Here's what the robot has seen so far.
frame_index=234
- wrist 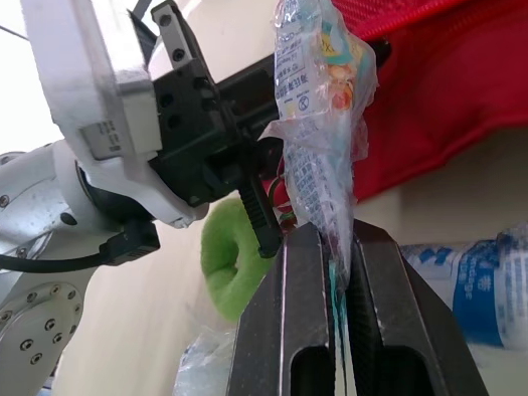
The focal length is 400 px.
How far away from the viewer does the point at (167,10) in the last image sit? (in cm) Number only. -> 17.2
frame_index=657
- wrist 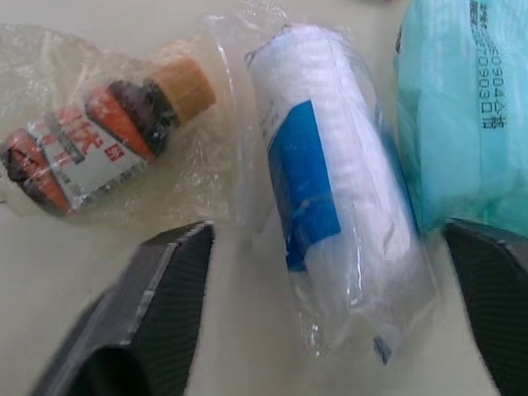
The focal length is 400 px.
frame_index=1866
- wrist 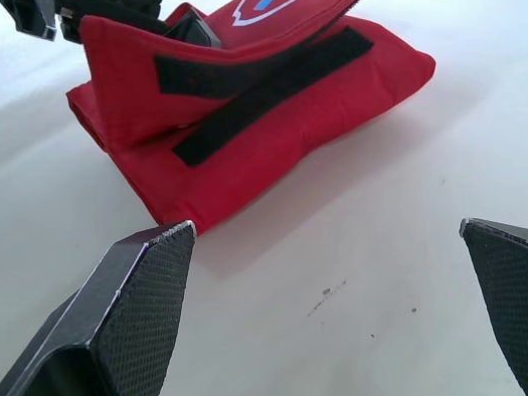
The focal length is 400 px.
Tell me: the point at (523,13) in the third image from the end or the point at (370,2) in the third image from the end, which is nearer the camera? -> point at (523,13) in the third image from the end
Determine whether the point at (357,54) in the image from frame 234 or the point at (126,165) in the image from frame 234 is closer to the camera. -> point at (357,54) in the image from frame 234
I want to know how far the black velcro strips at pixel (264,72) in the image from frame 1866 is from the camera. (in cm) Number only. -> 21.2
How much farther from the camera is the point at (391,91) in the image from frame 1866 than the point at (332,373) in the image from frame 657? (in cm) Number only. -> 13.0
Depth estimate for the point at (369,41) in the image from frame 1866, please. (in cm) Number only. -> 23.7
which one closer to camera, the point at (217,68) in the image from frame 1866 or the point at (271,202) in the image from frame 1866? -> point at (217,68) in the image from frame 1866
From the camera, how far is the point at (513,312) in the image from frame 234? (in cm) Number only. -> 10.2
